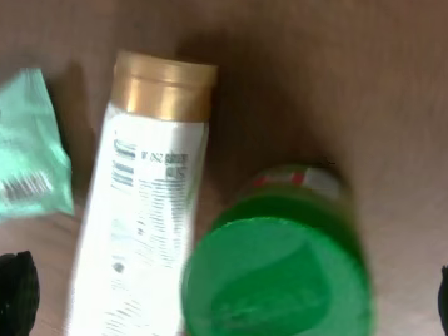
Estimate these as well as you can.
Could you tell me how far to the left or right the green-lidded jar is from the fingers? Right: 0.016 m
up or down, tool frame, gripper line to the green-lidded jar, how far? Down: 0.037 m
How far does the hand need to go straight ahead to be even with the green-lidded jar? Approx. 0.027 m
